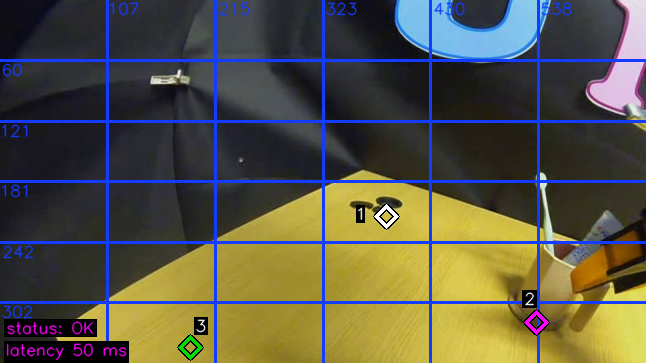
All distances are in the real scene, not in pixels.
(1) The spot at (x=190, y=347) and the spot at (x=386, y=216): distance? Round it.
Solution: 43 cm.
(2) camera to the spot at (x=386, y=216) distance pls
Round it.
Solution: 58 cm.
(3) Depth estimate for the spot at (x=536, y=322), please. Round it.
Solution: 29 cm.
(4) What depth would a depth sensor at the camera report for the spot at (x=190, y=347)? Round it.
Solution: 26 cm.
